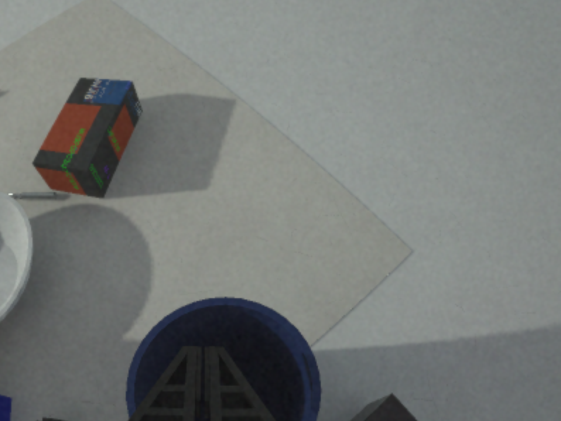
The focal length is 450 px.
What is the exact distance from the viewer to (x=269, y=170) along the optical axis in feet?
1.024

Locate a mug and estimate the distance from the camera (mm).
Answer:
(249, 351), 227 mm

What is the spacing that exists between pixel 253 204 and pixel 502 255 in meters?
0.175

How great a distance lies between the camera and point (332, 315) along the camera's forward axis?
262 millimetres

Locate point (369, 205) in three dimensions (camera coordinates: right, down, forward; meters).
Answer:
(0.060, -0.004, 0.301)

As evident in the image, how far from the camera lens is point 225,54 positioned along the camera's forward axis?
374 mm

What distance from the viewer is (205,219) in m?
0.291

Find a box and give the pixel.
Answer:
(89, 137)

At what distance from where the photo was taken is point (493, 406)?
0.236m

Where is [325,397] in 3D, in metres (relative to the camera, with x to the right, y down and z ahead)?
(0.028, 0.104, 0.238)

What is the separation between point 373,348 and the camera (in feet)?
0.832

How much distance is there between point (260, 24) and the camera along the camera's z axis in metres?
0.396

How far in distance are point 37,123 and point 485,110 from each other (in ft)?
1.233

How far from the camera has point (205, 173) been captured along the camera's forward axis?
0.310 meters

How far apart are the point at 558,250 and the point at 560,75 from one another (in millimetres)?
204

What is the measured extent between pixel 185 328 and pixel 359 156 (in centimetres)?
19.7
